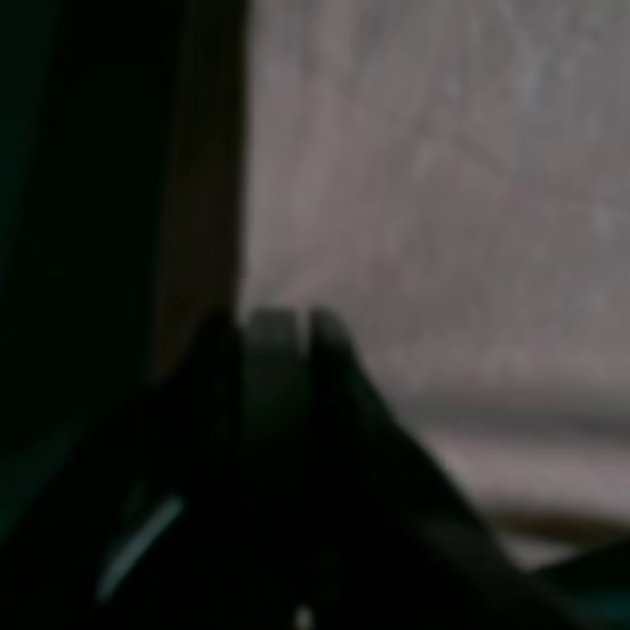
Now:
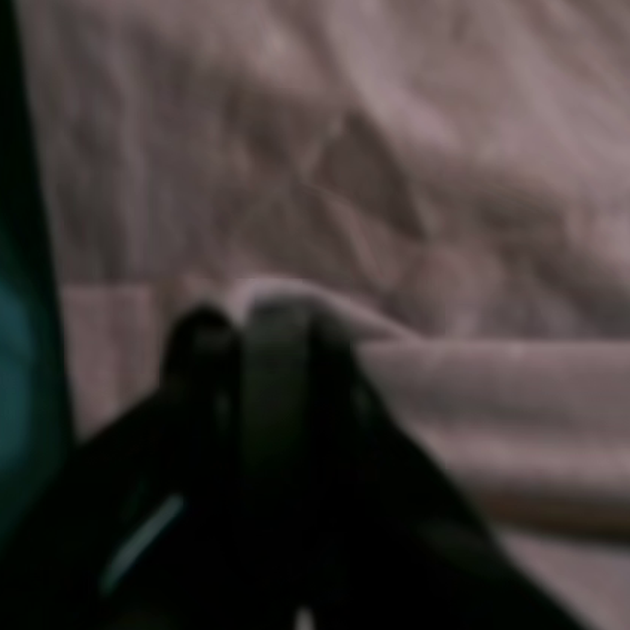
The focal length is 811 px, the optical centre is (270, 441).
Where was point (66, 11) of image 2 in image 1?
out of view
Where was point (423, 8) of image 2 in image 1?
out of view
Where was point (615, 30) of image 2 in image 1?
out of view
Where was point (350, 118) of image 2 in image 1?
out of view
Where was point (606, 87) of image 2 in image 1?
out of view
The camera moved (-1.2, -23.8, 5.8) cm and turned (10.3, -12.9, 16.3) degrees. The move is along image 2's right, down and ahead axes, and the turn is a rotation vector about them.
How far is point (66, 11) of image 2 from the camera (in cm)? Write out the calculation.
Same point in image 1: out of view, so can't triangulate
Depth by eye ≈ 15.6 cm
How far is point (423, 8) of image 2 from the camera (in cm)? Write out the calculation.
Same point in image 1: out of view, so can't triangulate
Depth by eye ≈ 16.8 cm
